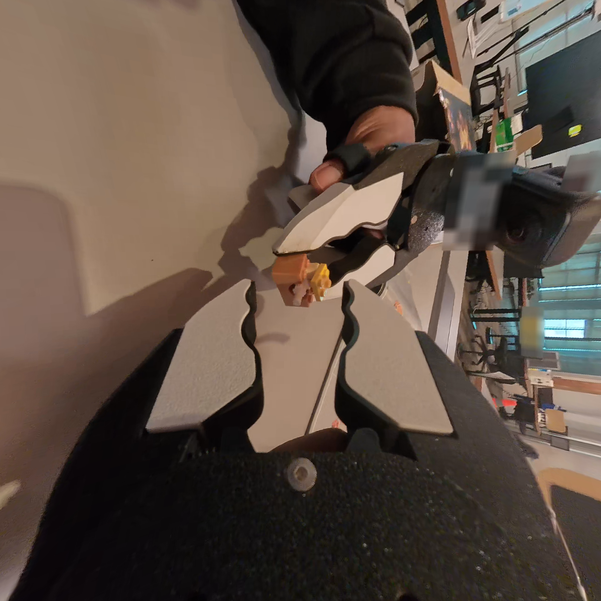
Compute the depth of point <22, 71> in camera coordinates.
approx. 0.122 m

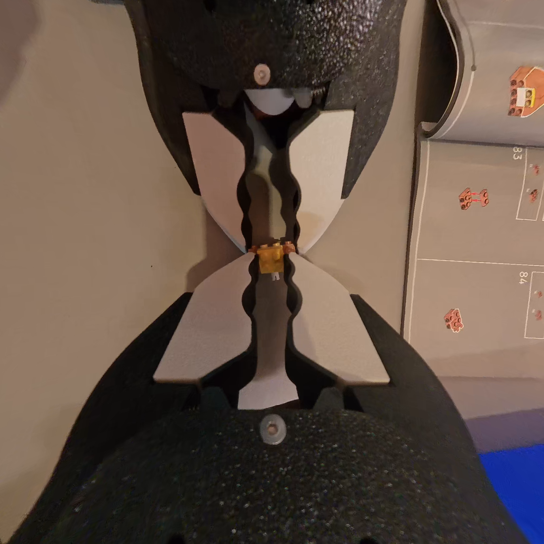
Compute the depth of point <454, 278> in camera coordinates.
approx. 0.181 m

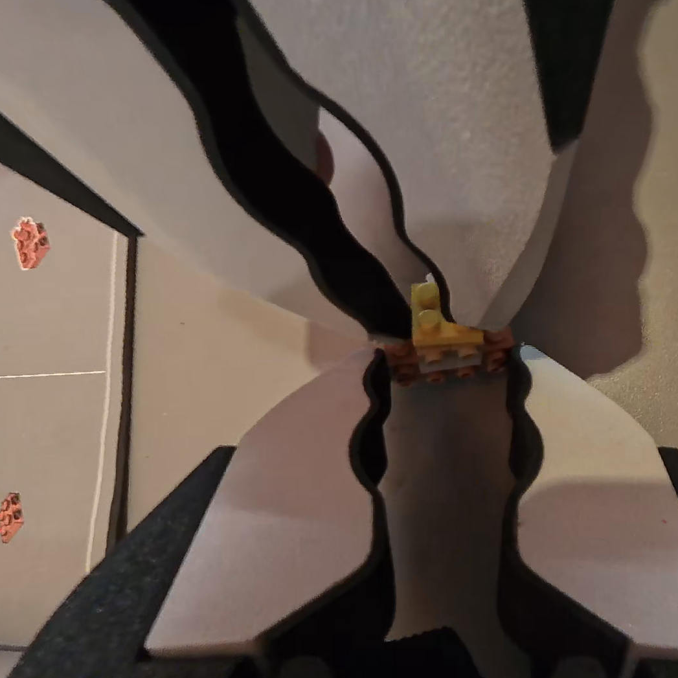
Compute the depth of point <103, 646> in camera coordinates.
approx. 0.065 m

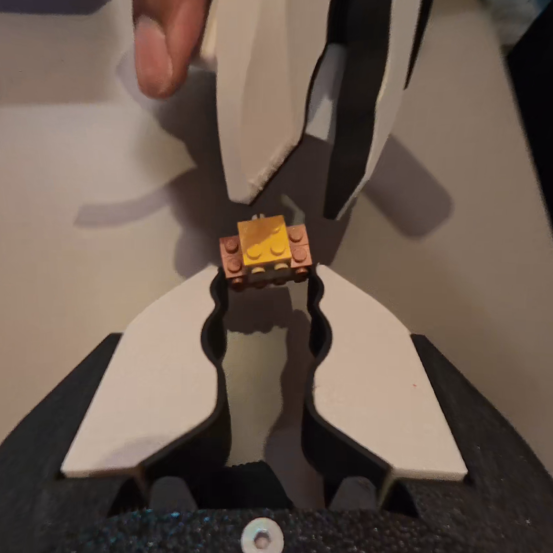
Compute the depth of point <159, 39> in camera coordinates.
approx. 0.092 m

